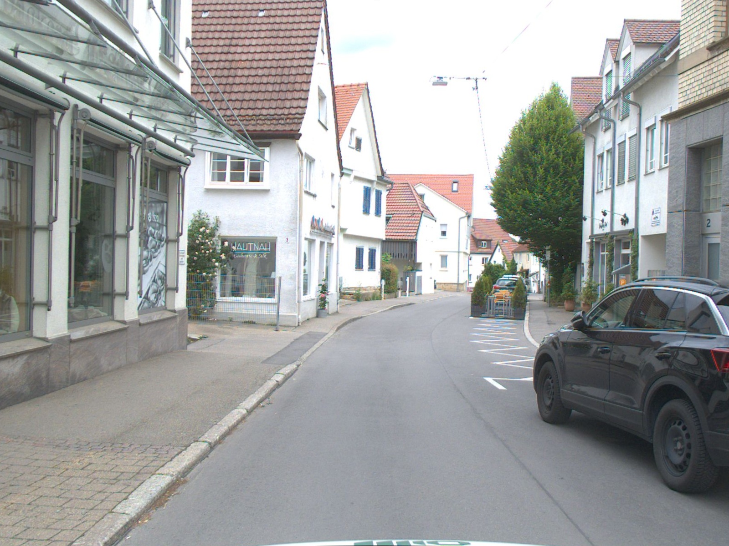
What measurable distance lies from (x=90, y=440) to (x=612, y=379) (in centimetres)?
462

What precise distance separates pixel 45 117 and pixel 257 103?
1294cm

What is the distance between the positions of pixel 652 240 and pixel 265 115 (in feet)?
44.3

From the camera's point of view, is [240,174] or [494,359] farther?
[240,174]

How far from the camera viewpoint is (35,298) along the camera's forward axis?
8.22 meters

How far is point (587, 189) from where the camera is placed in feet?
107

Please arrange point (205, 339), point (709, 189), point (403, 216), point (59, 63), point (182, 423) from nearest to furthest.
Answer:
point (182, 423) → point (59, 63) → point (709, 189) → point (205, 339) → point (403, 216)

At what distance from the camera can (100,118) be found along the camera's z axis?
374 inches

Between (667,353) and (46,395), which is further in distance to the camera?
(46,395)

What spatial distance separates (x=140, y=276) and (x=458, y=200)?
226 feet

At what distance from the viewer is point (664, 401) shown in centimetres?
588

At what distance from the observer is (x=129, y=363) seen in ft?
35.0

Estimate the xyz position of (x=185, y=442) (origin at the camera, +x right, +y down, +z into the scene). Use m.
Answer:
(-1.54, 1.40, 6.37)

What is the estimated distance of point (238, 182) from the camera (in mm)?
24779

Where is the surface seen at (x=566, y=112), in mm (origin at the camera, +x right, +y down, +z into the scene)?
(9747, -7402, 35415)

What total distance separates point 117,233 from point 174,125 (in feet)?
5.55

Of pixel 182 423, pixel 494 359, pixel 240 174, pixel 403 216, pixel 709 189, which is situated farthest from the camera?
pixel 403 216

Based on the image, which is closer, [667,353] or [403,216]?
[667,353]

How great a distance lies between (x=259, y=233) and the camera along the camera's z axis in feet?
65.5

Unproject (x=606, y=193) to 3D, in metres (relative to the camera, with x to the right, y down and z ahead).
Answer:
(9.71, -3.06, 29.43)

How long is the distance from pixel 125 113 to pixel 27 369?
13.3ft

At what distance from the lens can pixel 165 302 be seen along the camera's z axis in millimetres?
12912

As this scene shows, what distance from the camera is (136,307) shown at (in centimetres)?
1100
